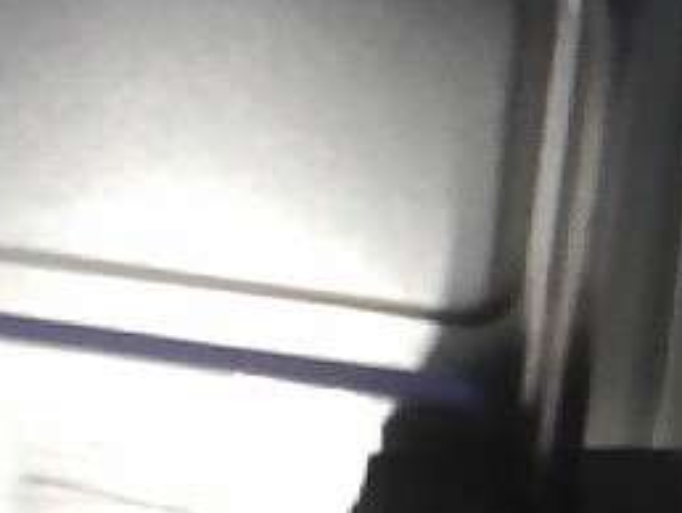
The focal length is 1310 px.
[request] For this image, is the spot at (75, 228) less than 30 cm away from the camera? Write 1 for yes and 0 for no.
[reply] 1
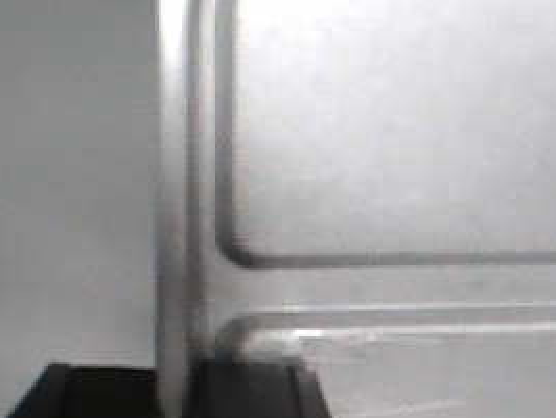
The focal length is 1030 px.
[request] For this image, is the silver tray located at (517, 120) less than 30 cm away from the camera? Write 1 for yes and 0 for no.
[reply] 1
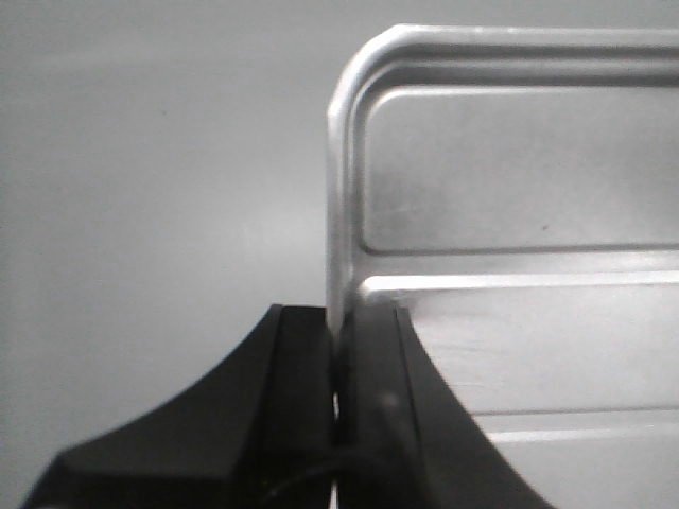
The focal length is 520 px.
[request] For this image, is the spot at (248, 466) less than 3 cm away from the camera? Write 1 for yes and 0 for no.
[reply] 0
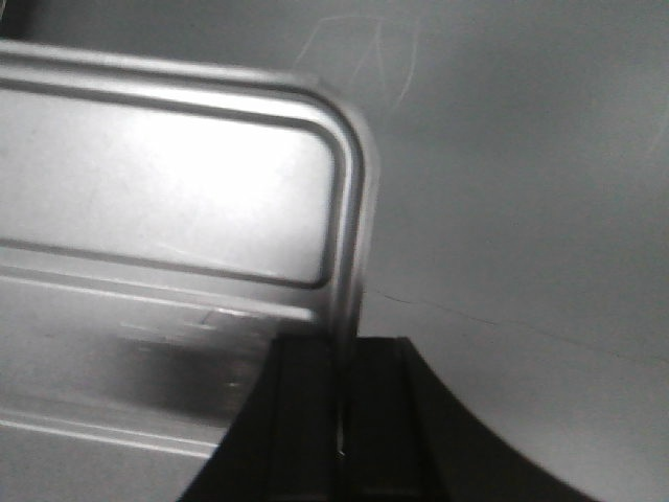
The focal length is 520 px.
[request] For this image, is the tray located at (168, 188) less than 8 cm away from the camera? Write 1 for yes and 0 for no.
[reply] 0
